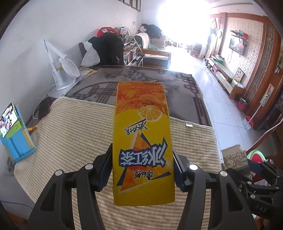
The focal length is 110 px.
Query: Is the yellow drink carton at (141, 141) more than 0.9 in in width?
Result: Yes.
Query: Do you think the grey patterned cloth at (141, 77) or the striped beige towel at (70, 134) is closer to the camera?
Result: The striped beige towel.
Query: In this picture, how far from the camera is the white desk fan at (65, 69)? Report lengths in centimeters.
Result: About 45.4 cm.
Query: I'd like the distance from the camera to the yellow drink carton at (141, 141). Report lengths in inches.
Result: About 3.8 in.
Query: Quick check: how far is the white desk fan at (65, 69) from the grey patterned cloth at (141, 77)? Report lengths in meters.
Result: About 0.449 m.
